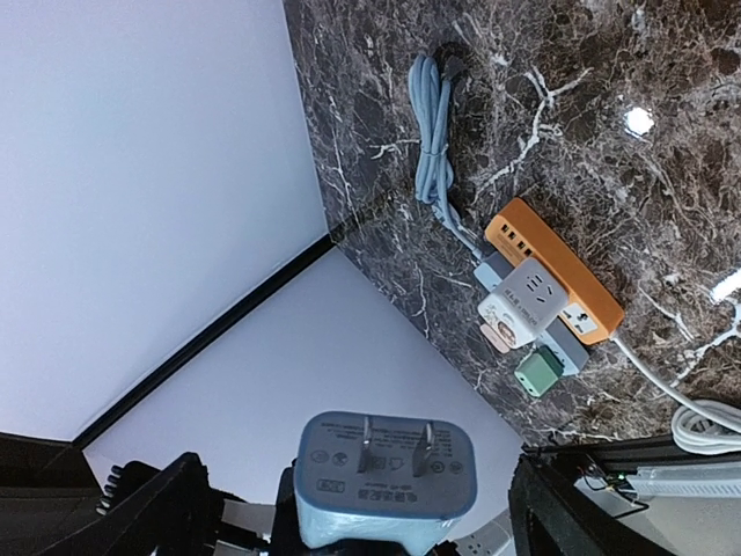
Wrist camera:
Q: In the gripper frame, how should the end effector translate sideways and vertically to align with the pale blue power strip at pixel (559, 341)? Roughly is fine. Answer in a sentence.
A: Aligning the claw with the pale blue power strip at pixel (559, 341) in the gripper's frame takes 22 cm to the right and 15 cm down.
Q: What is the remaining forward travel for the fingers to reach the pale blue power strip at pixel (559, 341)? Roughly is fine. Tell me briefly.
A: Roughly 27 cm.
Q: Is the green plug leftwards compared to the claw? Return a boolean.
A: false
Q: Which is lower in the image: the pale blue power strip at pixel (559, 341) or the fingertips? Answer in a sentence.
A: In the image, the fingertips appear lower than the pale blue power strip at pixel (559, 341).
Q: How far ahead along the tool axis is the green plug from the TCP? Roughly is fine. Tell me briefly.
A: Close to 27 cm.
